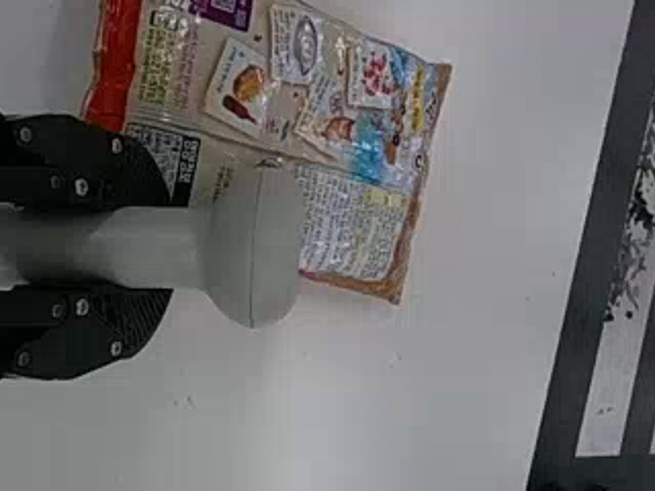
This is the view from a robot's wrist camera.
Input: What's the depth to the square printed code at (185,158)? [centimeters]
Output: Estimated at 21.0 cm.
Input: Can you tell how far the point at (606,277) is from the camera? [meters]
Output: It's about 2.009 m away.
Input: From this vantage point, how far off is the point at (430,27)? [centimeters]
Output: Somewhere near 34.6 cm.
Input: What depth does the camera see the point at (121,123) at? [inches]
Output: The depth is 7.9 in.
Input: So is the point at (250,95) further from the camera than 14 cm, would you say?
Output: yes
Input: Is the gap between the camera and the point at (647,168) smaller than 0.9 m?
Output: no
